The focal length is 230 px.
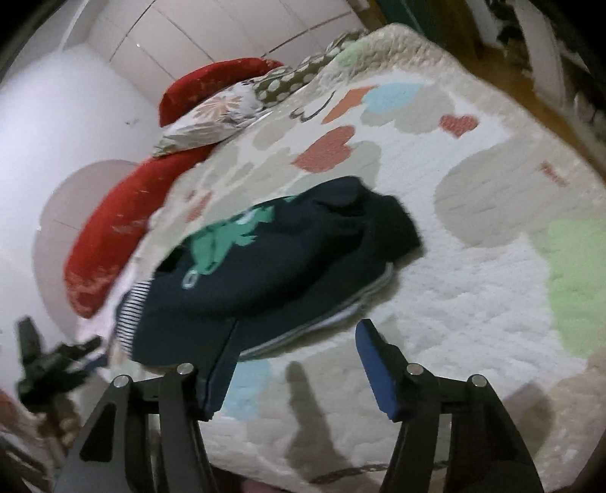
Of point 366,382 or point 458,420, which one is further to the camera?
point 366,382

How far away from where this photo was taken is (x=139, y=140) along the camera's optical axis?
1.560 metres

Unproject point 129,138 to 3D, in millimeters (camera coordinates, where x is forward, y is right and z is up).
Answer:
(1473, -1522, 1106)

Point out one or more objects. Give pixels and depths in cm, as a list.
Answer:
- bedspread (454,284): 11.2 cm

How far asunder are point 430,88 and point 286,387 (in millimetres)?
364

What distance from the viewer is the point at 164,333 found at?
0.221 meters

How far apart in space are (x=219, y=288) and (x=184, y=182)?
0.634 meters

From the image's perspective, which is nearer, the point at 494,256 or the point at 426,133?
the point at 494,256

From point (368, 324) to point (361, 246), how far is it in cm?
4.7

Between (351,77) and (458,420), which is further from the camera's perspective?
(351,77)

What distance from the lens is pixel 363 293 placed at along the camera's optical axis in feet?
0.421

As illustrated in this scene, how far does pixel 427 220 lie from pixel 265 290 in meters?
0.122

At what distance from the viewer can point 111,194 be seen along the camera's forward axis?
2.238 feet

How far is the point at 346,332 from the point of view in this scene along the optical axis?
0.456 ft

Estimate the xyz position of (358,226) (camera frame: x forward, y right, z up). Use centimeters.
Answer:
(13.3, 3.5, 2.0)

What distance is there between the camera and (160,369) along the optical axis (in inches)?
9.44

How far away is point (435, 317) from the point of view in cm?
11.1

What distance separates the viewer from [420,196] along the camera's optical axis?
0.155 m
